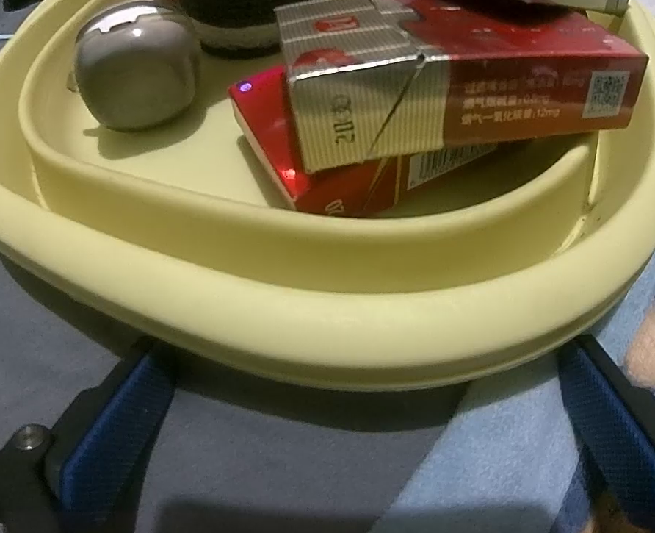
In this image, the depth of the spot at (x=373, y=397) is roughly 4 inches.
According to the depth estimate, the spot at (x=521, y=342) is 3 inches from the camera.
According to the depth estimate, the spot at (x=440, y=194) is 5 inches from the camera.
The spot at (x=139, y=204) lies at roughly 4 inches from the camera.
